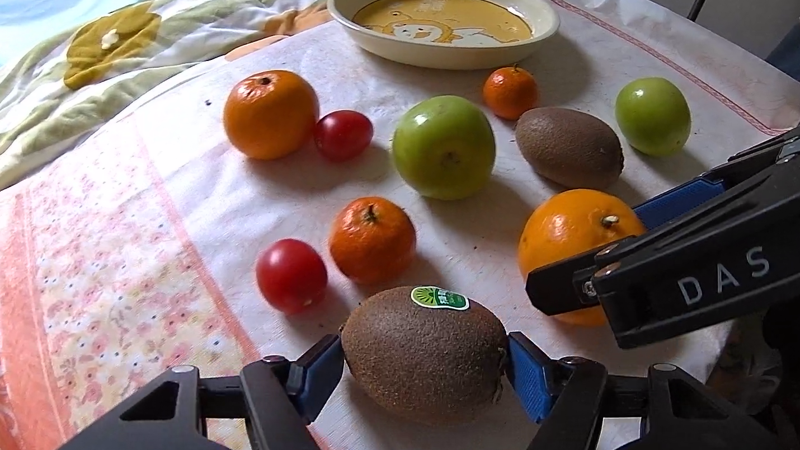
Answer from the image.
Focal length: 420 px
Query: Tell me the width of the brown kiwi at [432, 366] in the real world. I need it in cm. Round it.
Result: 4
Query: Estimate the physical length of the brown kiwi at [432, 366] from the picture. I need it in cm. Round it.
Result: 5
